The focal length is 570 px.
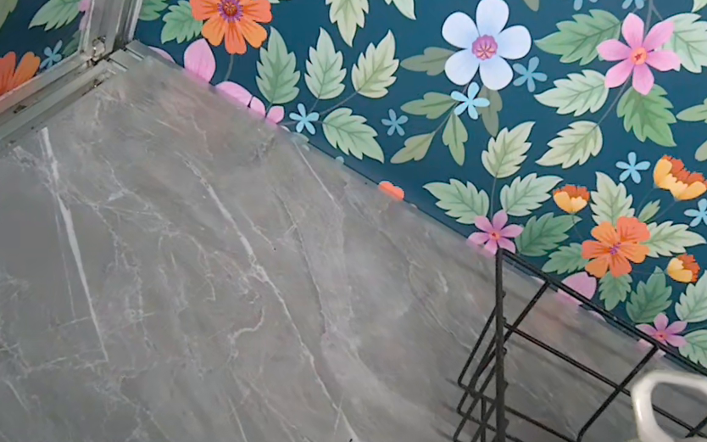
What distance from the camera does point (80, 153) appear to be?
476 millimetres

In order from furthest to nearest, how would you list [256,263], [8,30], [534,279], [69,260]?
[534,279] → [8,30] → [256,263] → [69,260]

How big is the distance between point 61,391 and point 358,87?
1.281 ft

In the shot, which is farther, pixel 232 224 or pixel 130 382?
pixel 232 224

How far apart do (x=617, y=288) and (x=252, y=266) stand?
45.0cm

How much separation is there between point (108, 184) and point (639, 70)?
0.496 m

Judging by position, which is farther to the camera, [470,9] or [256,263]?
[470,9]

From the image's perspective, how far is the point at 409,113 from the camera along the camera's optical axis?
2.020ft

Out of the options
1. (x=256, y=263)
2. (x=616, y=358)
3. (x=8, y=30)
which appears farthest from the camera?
(x=616, y=358)

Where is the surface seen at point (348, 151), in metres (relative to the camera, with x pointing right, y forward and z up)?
(-0.004, 0.656, 0.076)

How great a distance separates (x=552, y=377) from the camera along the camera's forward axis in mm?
550

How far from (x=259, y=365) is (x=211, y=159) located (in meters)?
0.205

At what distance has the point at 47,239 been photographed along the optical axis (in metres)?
0.412

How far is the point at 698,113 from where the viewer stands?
545 mm

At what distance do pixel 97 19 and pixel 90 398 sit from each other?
41.3 cm

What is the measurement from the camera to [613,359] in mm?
618

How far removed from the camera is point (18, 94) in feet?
1.801

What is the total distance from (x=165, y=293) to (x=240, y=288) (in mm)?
57

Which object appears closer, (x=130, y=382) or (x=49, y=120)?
(x=130, y=382)

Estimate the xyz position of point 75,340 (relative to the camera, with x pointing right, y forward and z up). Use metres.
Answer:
(-0.172, 0.374, -0.069)

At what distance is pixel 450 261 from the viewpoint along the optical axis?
1.971 feet

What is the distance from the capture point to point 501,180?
63.3 cm

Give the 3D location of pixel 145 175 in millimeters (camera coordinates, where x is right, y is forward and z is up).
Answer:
(-173, 492, 37)
